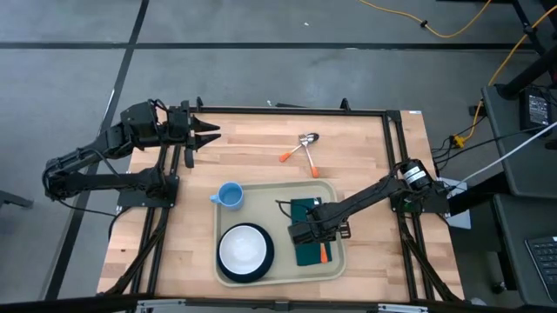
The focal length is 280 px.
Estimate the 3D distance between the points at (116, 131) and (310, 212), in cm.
53.8
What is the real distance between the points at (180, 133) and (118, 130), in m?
0.150
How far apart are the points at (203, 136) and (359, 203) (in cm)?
43.6
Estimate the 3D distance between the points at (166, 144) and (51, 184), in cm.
31.1
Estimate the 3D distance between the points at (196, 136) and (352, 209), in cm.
44.1
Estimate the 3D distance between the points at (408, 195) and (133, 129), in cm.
67.3
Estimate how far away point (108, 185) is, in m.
0.831
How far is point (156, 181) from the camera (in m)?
0.913
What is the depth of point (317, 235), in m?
0.760
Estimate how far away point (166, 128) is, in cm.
70.5
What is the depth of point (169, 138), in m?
0.698
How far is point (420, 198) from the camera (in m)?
0.908
